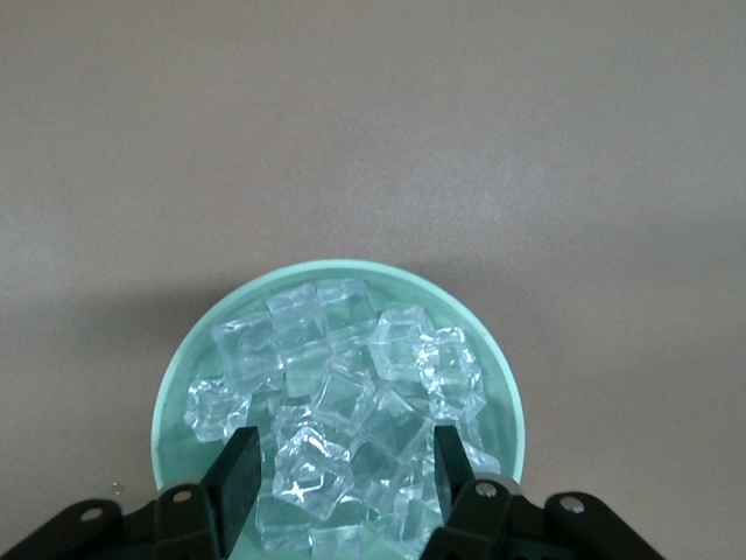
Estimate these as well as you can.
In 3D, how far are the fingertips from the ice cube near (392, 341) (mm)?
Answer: 42
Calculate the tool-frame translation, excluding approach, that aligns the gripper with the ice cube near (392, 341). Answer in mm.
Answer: right by 17; up by 35
